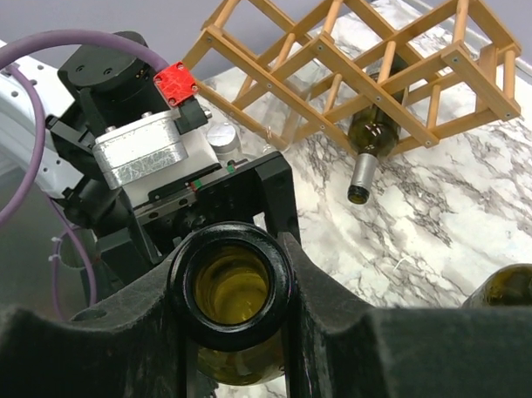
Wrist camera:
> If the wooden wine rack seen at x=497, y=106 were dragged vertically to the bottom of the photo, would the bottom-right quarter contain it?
yes
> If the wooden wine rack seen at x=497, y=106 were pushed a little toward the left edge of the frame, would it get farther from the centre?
no
